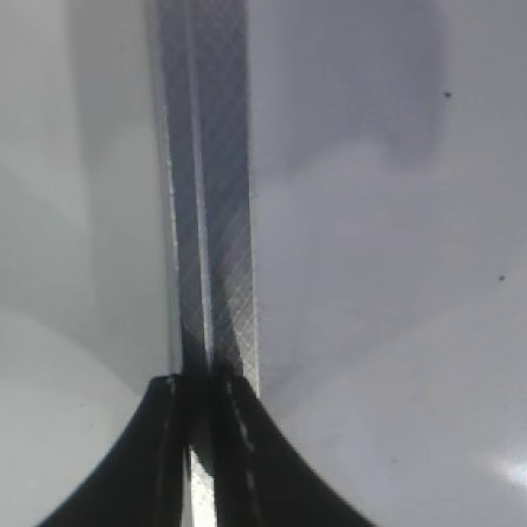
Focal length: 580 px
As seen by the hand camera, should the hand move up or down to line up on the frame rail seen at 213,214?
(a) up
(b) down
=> a
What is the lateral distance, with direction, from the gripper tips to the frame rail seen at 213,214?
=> 0.2 cm to the right
